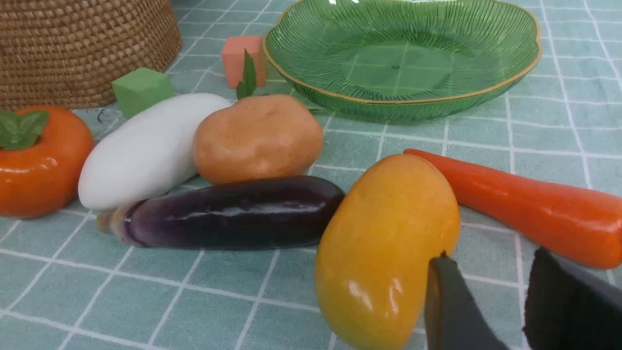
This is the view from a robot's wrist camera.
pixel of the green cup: No green cup in view.
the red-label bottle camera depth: Not in frame.
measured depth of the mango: 20.7 cm.
